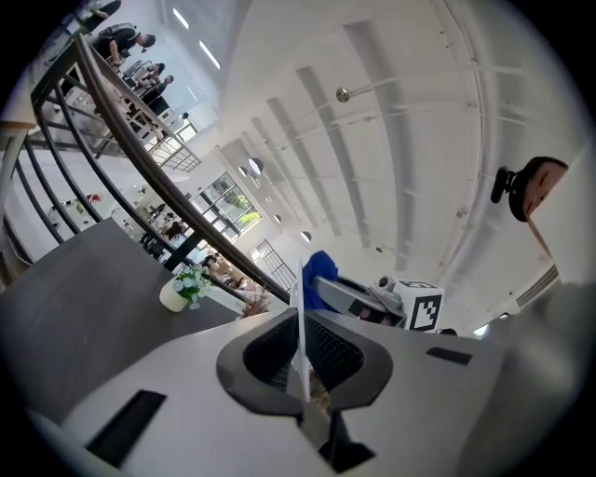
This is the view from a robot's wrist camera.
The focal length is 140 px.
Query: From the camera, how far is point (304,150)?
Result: Somewhere near 155.8 in.
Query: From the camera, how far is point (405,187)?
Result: Somewhere near 91.6 in.
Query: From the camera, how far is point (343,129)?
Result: Somewhere near 99.6 in.
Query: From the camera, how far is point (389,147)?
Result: Somewhere near 75.1 in.
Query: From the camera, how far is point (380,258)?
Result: Somewhere near 187.2 in.
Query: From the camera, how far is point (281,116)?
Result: Somewhere near 131.7 in.
